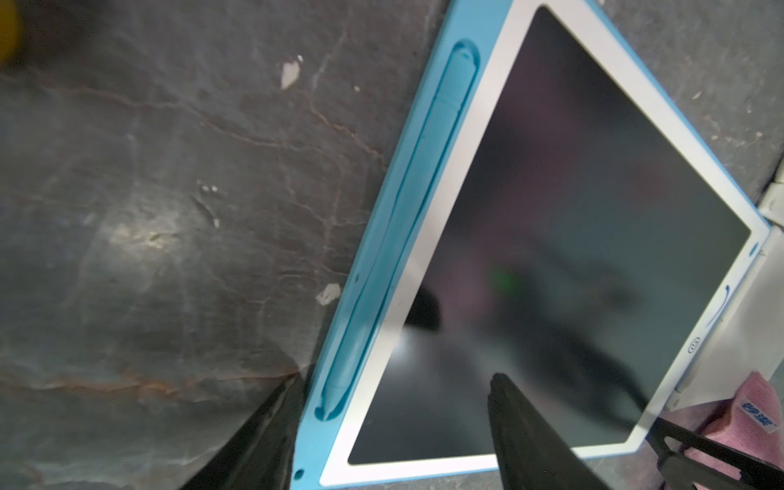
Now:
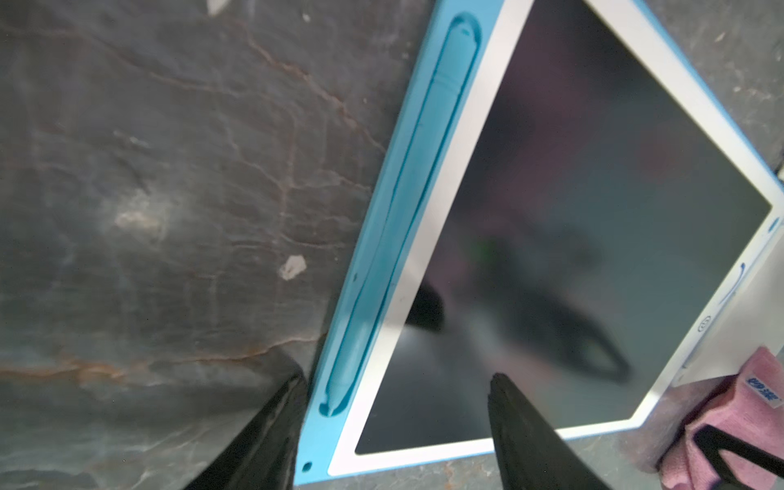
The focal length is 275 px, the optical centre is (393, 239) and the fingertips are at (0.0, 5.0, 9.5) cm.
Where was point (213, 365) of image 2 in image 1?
[253, 383]
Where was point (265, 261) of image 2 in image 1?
[306, 288]
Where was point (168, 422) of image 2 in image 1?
[207, 437]
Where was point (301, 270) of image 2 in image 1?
[336, 296]
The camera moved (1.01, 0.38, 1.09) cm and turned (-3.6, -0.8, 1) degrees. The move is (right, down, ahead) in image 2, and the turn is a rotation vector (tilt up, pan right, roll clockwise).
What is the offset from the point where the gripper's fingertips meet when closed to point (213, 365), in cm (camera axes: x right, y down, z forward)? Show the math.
Match in image 1: (253, 383)
Lens distortion: small
With the camera's turn undone = (253, 383) rotated by (3.6, 0.8, -1) degrees = (264, 363)
Disparity in x = 264 - 213 = 51 px
Pixels from centre = 264 - 393 = -129 px
Depth = (focal length × move right - pixels from centre × move ahead) / disparity = (275 × 1.01 - (-129) × 1.09) / 51 = (277.75 - (-140.61)) / 51 = 418.36 / 51 = 8.2 cm
Right of the camera ≈ -5.4 cm
Down from the camera ≈ 3.5 cm
From the fingertips = (right, down, depth) - fingertips = (-5.4, 3.5, 8.2) - (0.0, 5.0, 9.5) = (-5.4, -1.5, -1.3) cm
Would closing now pinch that exact spot? no
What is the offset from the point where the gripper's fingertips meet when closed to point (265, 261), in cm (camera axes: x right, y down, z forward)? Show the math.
Match in image 1: (306, 288)
Lens distortion: small
With the camera's turn undone = (306, 288) rotated by (3.6, 0.8, -1) degrees = (312, 272)
Disparity in x = 312 - 265 = 47 px
Pixels from centre = 312 - 393 = -81 px
Depth = (focal length × move right - pixels from centre × move ahead) / disparity = (275 × 1.01 - (-81) × 1.09) / 47 = (277.75 - (-88.29)) / 47 = 366.04 / 47 = 7.8 cm
Right of the camera = (x - centre x) × depth / focal length = (265 - 393) × 7.8 / 275 = -3.6 cm
Down from the camera = (y - centre y) × depth / focal length = (261 - 239) × 7.8 / 275 = 0.6 cm
From the fingertips = (right, down, depth) - fingertips = (-3.6, 0.6, 7.8) - (0.0, 5.0, 9.5) = (-3.6, -4.4, -1.7) cm
Would closing now pinch that exact spot? no
